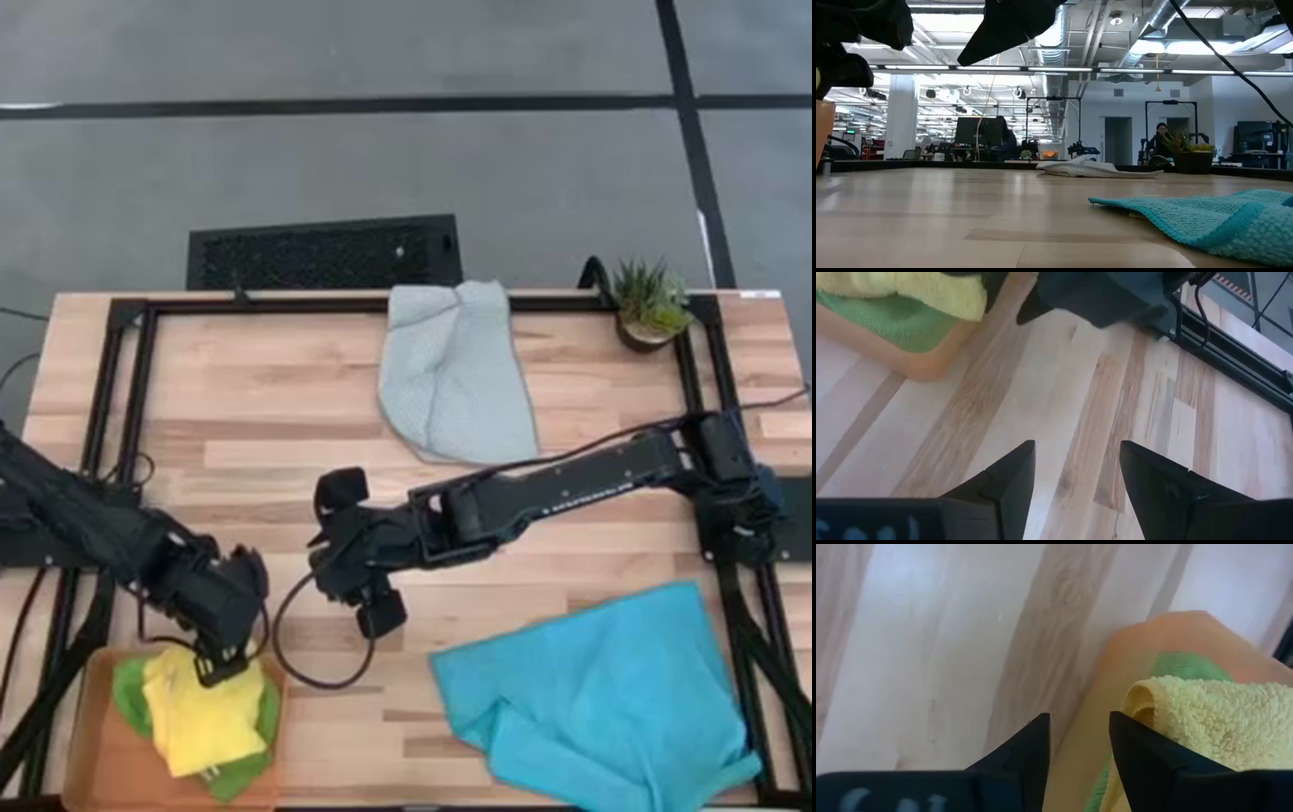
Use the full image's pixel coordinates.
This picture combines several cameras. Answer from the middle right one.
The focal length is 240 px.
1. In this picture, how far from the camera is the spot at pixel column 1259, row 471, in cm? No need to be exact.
The spot at pixel column 1259, row 471 sits about 37 cm away.
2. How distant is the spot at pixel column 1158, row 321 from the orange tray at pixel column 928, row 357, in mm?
Somewhere around 326 mm.
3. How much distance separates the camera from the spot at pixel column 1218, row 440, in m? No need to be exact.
Roughly 0.36 m from the viewpoint.
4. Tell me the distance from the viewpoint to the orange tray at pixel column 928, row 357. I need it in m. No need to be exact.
Approximately 0.19 m.
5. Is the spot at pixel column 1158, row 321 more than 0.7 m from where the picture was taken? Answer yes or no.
no
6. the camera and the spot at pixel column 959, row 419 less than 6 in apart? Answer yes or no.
no
